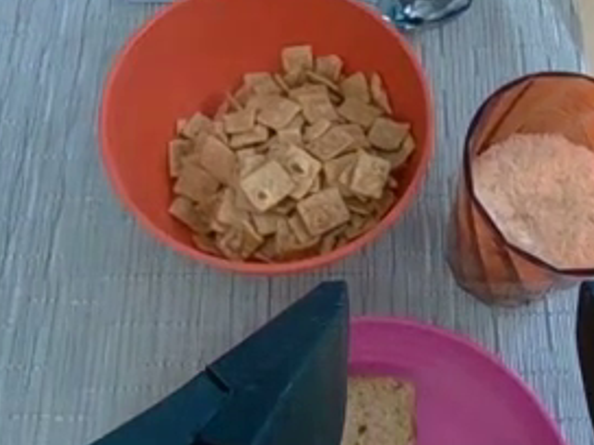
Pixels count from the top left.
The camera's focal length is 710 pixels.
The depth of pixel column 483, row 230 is 286 mm.
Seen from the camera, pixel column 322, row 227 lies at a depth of 331 mm.
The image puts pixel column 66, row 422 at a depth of 356 mm.
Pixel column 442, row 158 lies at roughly 396 mm from the camera.
